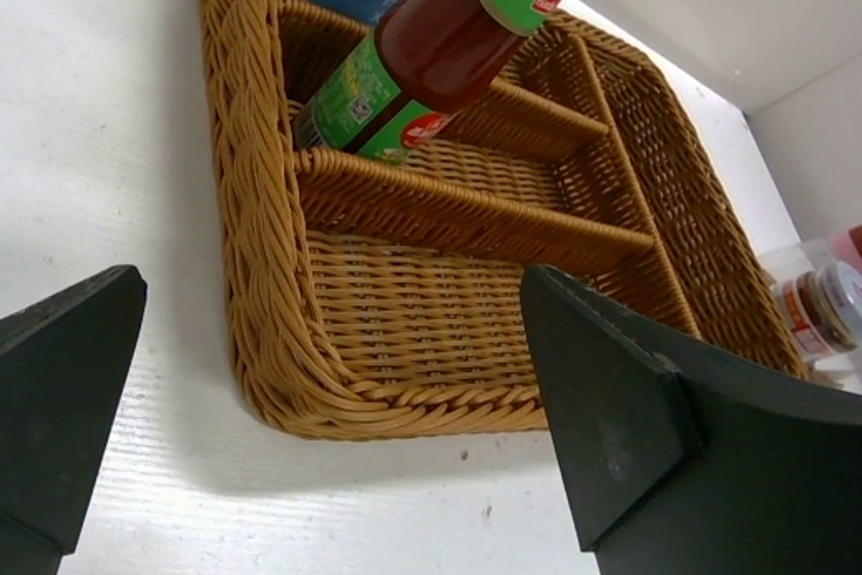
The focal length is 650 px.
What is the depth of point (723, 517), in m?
0.07
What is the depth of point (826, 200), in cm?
78.6
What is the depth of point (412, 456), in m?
0.29
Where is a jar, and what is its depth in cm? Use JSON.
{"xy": [832, 314], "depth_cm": 45.1}
